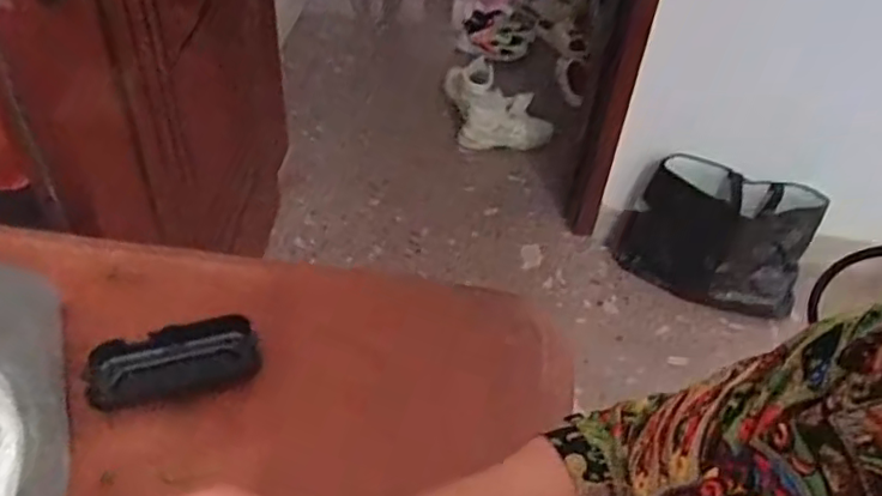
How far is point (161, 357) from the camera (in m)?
0.480
